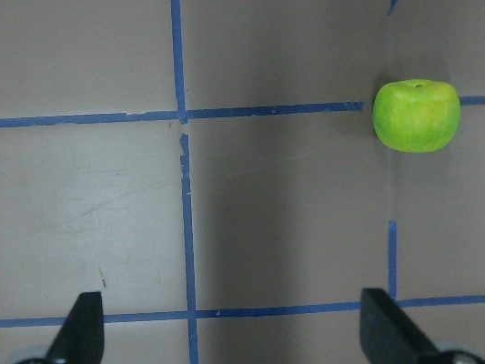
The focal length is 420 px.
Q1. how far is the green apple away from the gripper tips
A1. 13.1 in

